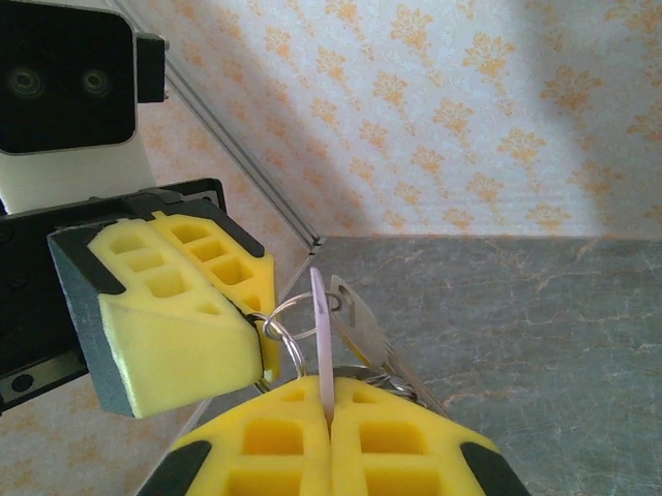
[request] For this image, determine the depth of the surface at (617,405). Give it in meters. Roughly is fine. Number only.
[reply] 0.40
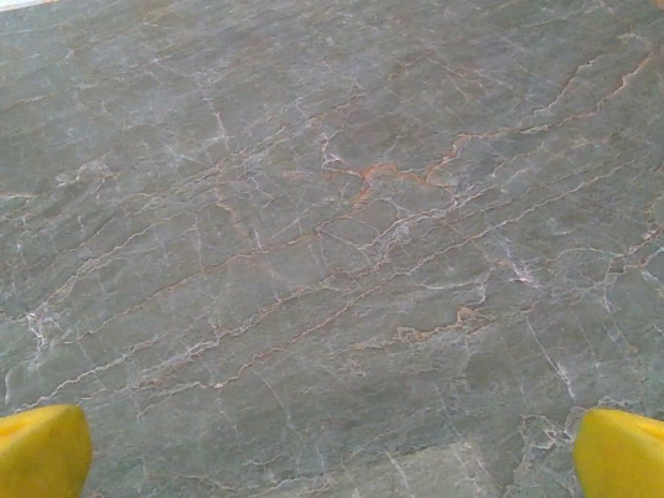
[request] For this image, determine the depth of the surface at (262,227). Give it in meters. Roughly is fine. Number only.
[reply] 0.21
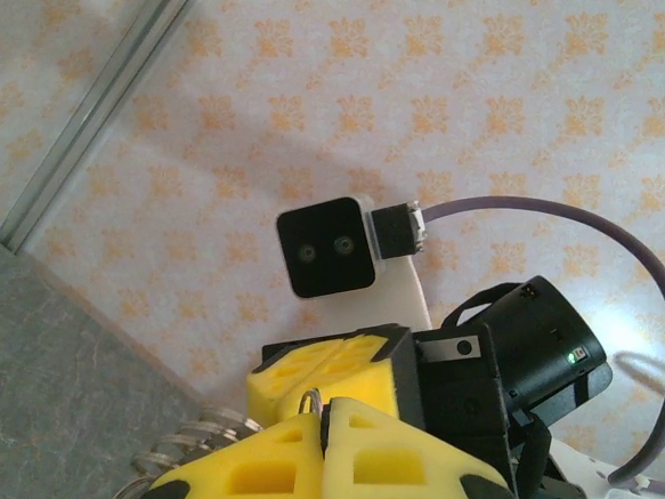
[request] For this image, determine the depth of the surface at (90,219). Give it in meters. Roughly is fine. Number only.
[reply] 0.66
